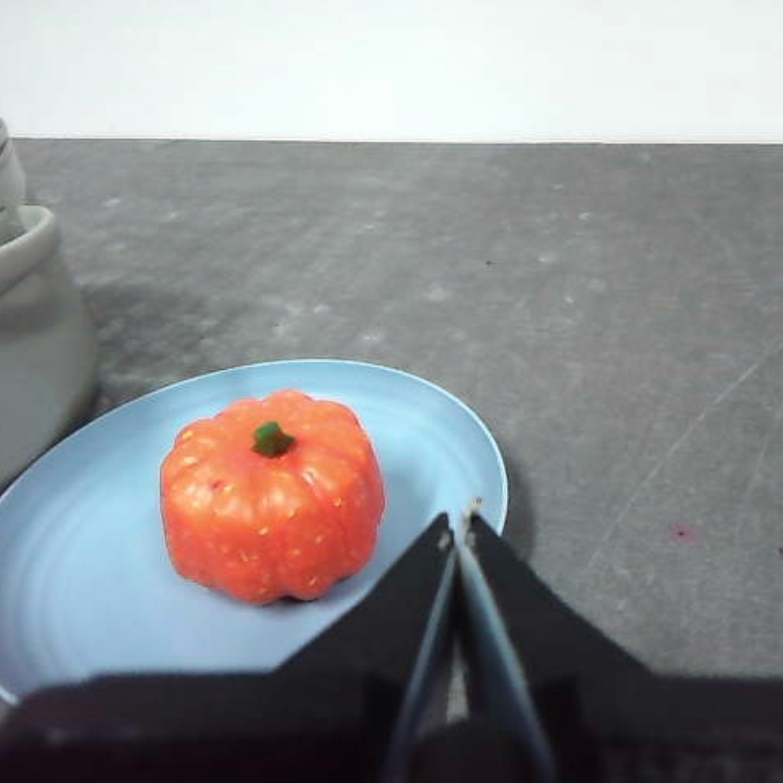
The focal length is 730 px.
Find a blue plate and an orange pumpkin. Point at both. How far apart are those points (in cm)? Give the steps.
Blue plate: at (69, 570), depth ≈ 28.5 cm
Orange pumpkin: at (269, 491), depth ≈ 24.0 cm
Offset in the image plane ≈ 9.6 cm
Depth offset = 28.5 - 24.0 = 4.5 cm
Distance = √(offset in the image plane² + depth offset²) = √(9.6² + 4.5²) = 10.6 cm
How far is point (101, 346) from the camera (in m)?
0.441
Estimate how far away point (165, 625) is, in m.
0.263
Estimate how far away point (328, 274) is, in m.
0.508
